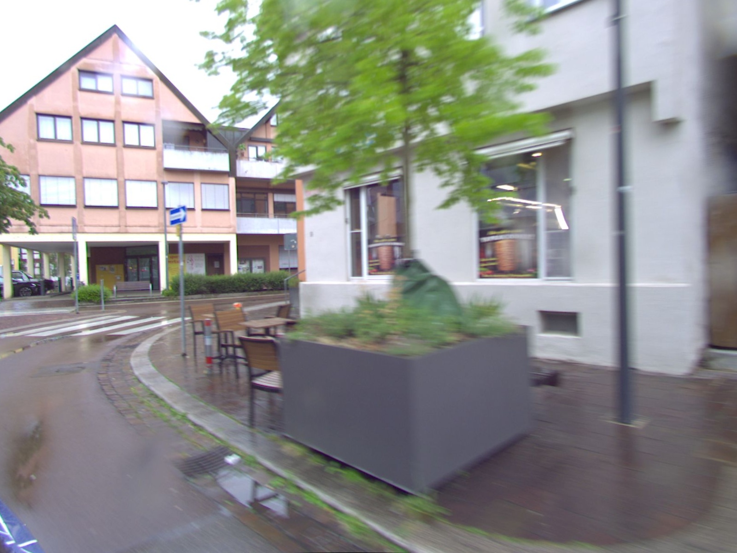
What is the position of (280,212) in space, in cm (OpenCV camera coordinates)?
(-695, -494, 3606)

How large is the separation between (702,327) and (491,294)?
3.35m

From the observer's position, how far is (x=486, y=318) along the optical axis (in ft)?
11.3

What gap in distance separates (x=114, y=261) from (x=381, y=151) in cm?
3204

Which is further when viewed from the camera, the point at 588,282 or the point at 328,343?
the point at 328,343

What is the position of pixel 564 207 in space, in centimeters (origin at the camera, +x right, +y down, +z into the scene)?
(269, -92, 641)

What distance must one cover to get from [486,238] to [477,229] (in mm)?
185

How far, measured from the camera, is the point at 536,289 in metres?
6.52

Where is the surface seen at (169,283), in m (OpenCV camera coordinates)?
(-10.96, 0.38, 24.98)

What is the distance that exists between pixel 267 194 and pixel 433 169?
995 inches

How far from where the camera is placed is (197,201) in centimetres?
2677

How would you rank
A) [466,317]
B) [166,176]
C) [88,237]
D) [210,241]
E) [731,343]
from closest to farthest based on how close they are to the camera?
[466,317] < [731,343] < [88,237] < [166,176] < [210,241]

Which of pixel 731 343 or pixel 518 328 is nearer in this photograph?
pixel 518 328

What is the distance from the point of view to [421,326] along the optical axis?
789cm

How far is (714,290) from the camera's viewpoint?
5.76 m

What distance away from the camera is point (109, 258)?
2997cm

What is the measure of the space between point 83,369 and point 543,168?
25663 mm

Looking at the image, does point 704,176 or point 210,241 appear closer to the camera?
point 704,176

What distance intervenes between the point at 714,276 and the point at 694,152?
1495 mm

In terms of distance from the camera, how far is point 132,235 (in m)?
25.4

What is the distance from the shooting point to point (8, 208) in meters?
13.7

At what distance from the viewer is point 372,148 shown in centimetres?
296

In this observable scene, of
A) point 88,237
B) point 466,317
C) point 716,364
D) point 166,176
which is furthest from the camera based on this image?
point 166,176
